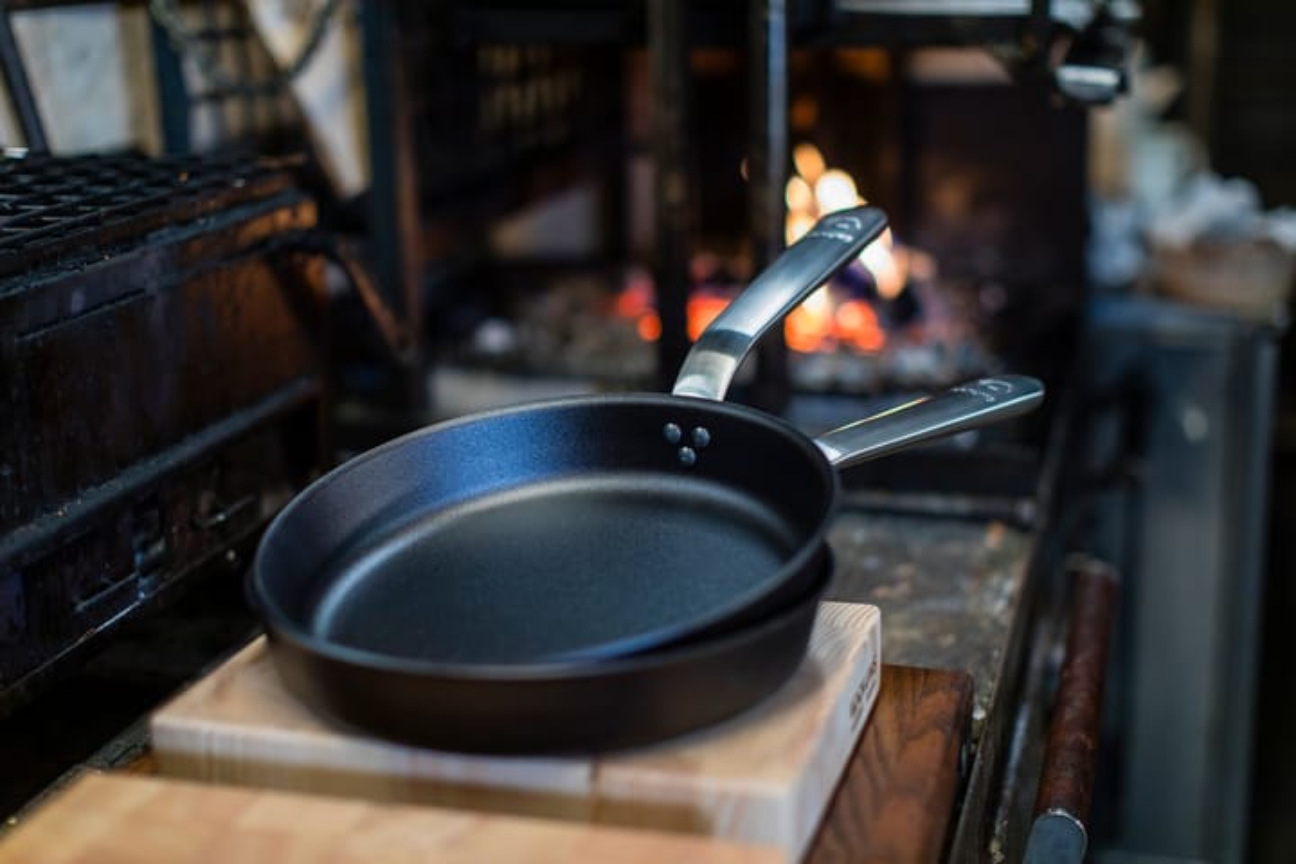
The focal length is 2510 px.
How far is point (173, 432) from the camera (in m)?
1.379
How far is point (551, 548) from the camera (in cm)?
120.7
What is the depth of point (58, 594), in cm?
127.4
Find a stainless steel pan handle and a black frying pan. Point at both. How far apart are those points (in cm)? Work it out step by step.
Stainless steel pan handle: pixel (931, 418), depth ≈ 122.3 cm
Black frying pan: pixel (589, 510), depth ≈ 124.3 cm
Offset across the image ≈ 17.3 cm
Depth offset = 124.3 - 122.3 = 2.0 cm
Distance = √(offset across the image² + depth offset²) = √(17.3² + 2.0²) = 17.4 cm
